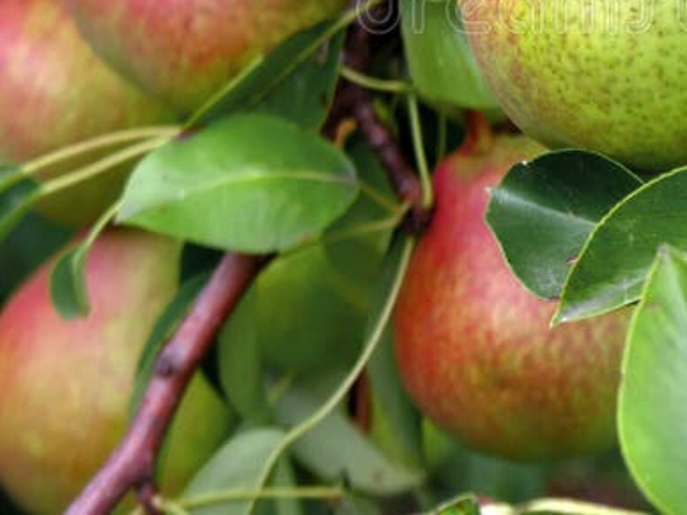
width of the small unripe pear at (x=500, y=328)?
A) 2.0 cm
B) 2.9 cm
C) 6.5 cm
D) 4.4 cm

C

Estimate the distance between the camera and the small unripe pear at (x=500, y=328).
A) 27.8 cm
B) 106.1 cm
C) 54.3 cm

C

